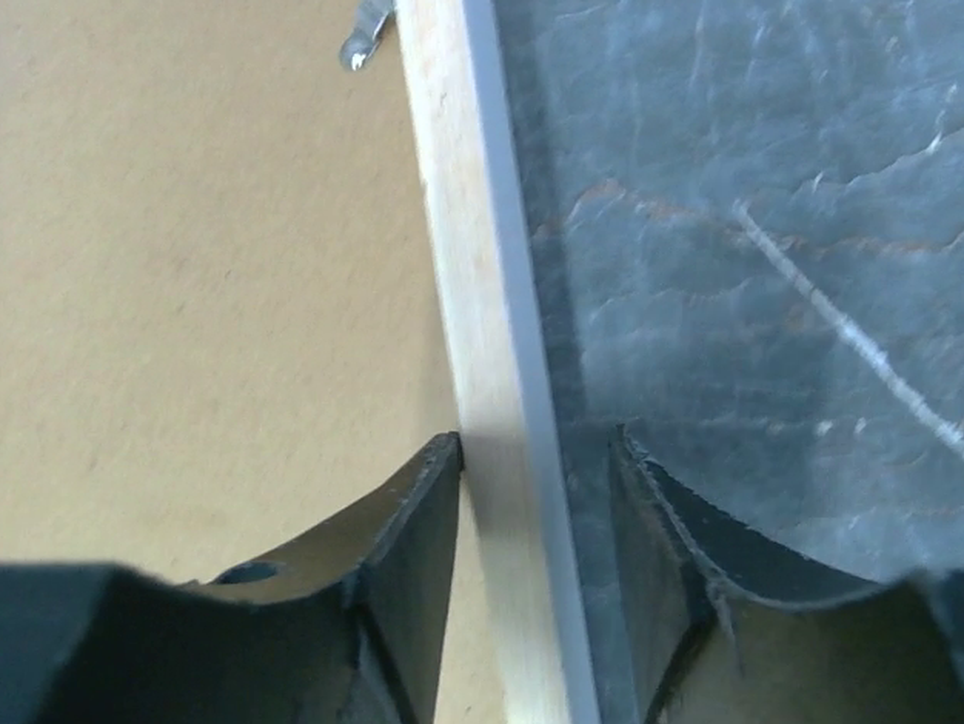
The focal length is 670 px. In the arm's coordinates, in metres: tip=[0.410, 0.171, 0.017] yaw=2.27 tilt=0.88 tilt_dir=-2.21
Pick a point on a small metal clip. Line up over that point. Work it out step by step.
Small metal clip: at (351, 54)
Spot straight below the gripper: (534, 446)
Gap right in the image ≈ -0.045 m
Gap up in the image ≈ 0.091 m
Image right, in the arm's axes = (cos(yaw), sin(yaw)) = (cos(2.27), sin(2.27)) = (-0.644, 0.765)
Image up, in the arm's axes = (-sin(yaw), cos(yaw)) = (-0.765, -0.644)
Move = gap right × image right + gap up × image up = -0.045 × (-0.644, 0.765) + 0.091 × (-0.765, -0.644) = (-0.041, -0.093) m
New position = tip + move = (0.410, 0.171) + (-0.041, -0.093) = (0.369, 0.078) m
Distance to move = √((-0.041)² + (-0.093)²) = 0.102 m
Already lined up (within 0.02 m)? 0.102 ≥ 0.02, so no
